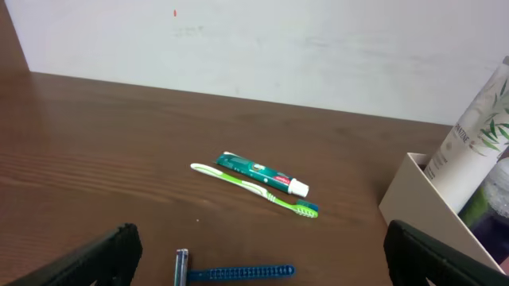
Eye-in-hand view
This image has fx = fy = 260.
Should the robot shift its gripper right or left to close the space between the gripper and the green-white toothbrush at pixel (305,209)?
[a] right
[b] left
[a]
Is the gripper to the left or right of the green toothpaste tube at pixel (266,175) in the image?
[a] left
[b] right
[a]
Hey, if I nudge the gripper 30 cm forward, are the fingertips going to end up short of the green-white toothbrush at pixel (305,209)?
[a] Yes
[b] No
[b]
